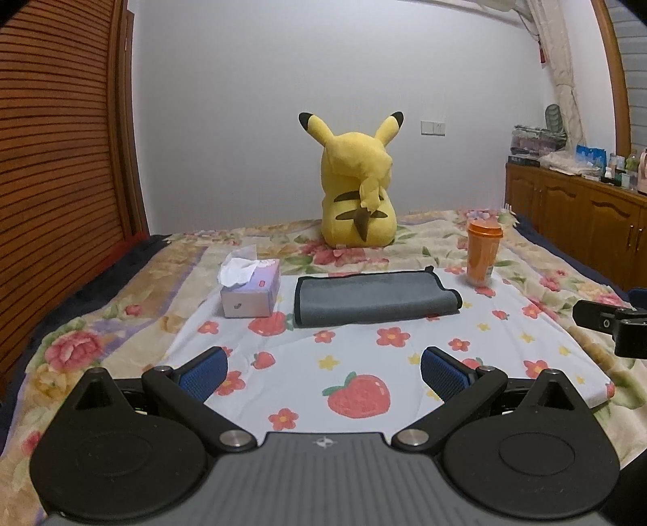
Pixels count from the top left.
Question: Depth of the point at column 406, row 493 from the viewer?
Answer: Around 4cm.

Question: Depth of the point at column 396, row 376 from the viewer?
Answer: Around 38cm.

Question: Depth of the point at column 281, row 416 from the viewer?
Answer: Around 33cm.

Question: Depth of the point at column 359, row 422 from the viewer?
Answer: Around 31cm.

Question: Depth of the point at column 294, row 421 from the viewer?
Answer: Around 32cm.

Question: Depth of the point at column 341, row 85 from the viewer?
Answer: Around 157cm.

